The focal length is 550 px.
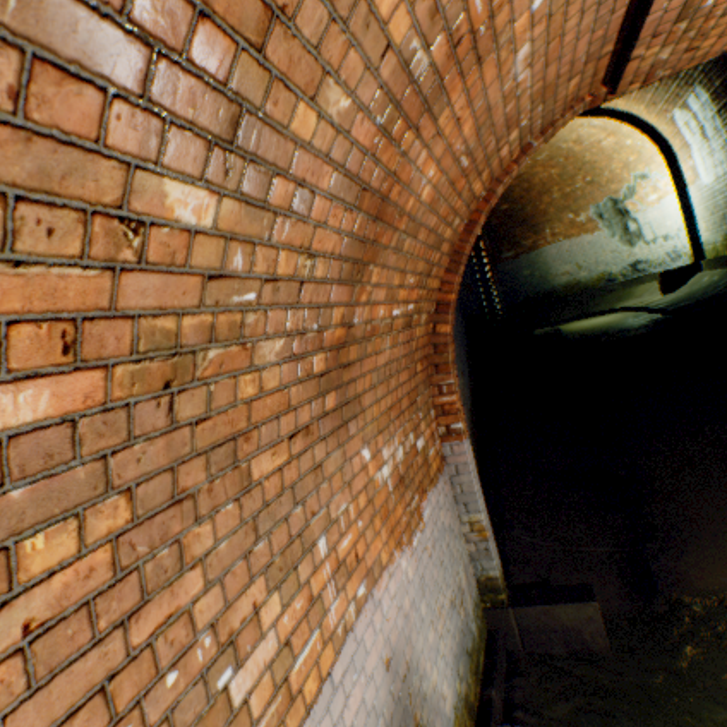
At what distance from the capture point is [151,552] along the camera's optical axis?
3.89 feet

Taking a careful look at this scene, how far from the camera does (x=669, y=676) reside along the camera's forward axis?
4761 millimetres

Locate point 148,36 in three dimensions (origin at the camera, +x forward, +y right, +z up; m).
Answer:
(0.90, -0.35, 0.53)

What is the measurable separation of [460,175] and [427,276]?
0.80 m

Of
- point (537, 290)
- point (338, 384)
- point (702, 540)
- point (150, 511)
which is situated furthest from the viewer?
point (537, 290)

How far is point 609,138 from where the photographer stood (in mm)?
14999

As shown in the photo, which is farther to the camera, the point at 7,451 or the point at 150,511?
the point at 150,511

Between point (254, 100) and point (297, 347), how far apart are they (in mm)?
892

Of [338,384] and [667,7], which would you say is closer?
[338,384]

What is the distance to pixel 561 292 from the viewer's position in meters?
18.3

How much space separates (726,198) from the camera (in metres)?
11.2

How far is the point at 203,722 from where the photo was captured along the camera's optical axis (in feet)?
4.23

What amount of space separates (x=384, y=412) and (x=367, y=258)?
112 centimetres

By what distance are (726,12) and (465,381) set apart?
479cm

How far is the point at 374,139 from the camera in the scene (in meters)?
2.03

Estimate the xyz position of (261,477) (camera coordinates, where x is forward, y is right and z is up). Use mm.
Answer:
(1742, -340, -376)

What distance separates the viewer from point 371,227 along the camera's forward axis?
7.97ft

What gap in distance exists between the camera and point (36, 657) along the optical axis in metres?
0.87

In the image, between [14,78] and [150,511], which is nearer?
[14,78]

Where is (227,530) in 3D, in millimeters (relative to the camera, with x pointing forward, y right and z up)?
(1517, -399, -486)

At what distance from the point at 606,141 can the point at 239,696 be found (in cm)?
1642

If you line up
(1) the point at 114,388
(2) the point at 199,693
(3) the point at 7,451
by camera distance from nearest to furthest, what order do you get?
(3) the point at 7,451
(1) the point at 114,388
(2) the point at 199,693

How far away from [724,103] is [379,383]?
9719mm
